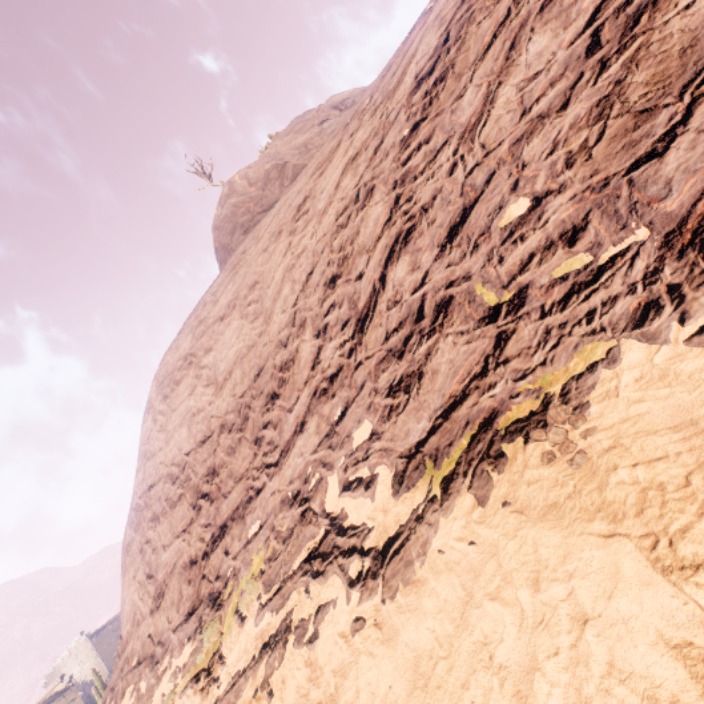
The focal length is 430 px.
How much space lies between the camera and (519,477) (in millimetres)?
2699

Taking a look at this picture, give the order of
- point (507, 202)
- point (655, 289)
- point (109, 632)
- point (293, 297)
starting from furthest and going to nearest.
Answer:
1. point (109, 632)
2. point (293, 297)
3. point (507, 202)
4. point (655, 289)

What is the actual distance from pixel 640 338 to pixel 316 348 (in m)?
6.18

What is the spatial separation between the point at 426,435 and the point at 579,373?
163 centimetres

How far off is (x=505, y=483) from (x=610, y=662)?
4.01ft

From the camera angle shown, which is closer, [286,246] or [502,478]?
[502,478]

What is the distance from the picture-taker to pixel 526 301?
3.57 metres

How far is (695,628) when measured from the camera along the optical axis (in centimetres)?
145

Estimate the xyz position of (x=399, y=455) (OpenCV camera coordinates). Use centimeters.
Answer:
(46, 101, 430)

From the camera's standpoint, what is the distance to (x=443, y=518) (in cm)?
318

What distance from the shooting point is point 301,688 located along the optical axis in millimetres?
3526

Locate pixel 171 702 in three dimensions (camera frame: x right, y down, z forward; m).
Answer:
(-2.81, 5.36, 6.75)

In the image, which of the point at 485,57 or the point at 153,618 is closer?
the point at 485,57

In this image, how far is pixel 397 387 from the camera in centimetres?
505

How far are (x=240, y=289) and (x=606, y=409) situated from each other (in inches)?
502

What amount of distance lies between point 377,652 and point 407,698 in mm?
539

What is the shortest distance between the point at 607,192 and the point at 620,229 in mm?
425

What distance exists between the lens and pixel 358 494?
15.4ft

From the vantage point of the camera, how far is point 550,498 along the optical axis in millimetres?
2362

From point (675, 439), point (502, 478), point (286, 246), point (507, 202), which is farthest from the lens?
point (286, 246)

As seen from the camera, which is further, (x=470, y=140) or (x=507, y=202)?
(x=470, y=140)

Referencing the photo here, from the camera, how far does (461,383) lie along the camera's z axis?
394cm

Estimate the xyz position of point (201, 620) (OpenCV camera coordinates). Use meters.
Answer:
(-2.80, 4.94, 8.05)
